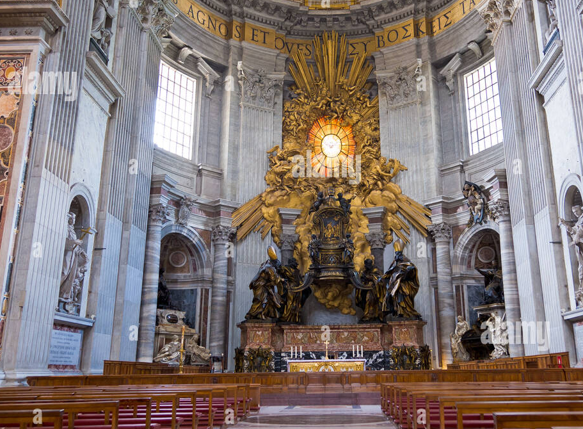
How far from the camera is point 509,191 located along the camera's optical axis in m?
13.6

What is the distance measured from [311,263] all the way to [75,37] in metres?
9.78

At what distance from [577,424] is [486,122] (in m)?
16.5

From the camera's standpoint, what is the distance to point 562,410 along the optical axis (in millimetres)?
2464

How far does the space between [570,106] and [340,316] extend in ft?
31.9

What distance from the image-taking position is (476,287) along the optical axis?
1679 cm

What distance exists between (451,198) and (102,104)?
10.3 meters

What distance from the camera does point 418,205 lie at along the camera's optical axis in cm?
1778

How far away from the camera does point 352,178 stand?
63.8ft

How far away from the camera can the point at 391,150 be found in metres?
19.1

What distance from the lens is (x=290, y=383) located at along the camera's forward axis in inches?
376

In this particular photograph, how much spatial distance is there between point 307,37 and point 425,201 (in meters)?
7.95

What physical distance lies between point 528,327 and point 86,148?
32.5 ft

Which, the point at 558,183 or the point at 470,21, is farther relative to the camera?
the point at 470,21

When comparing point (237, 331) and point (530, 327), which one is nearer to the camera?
point (530, 327)

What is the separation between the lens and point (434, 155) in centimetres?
1806

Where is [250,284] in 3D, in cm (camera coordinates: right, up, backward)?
(-115, -199, -1633)

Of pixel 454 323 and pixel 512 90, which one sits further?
pixel 454 323

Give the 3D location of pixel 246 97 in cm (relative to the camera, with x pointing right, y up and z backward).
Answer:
(-153, 399, -1927)

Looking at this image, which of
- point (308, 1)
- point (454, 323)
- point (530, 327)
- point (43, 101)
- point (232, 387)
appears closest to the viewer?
point (232, 387)

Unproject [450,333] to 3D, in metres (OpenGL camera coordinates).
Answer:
(4.65, -3.48, -16.37)

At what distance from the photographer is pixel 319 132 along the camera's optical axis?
2050 cm

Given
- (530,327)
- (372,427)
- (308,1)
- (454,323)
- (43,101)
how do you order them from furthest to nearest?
(308,1) → (454,323) → (530,327) → (43,101) → (372,427)
